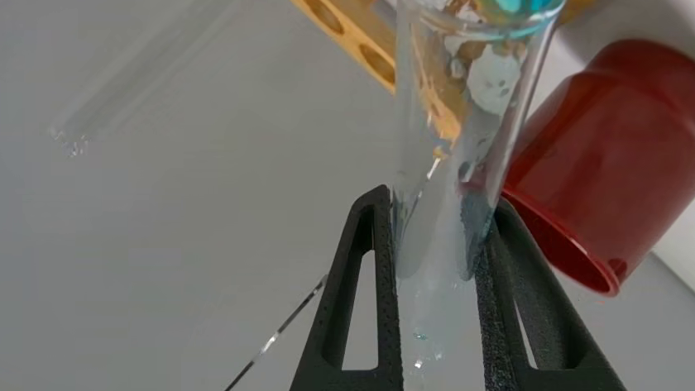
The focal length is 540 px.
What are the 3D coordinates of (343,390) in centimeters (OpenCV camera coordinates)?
(-0.1, 2.9, 7.8)

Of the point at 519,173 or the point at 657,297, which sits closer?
the point at 519,173

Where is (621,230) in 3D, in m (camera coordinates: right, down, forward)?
(0.108, 0.014, 0.203)

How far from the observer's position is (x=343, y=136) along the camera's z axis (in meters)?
0.43

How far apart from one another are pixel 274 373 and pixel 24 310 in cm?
20.1

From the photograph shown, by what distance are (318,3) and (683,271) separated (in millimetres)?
361

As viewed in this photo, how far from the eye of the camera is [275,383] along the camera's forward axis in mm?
429

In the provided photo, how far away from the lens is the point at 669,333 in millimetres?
424

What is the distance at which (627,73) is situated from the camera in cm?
21.3

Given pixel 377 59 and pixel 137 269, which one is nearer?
pixel 377 59

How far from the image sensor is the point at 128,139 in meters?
0.43

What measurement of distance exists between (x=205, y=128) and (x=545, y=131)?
28.5 centimetres

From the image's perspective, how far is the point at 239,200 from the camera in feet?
1.40

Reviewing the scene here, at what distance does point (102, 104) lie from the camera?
428 millimetres

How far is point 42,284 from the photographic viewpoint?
430mm

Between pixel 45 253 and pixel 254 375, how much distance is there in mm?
189

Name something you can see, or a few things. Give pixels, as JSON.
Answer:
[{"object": "tube", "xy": [472, 55]}]
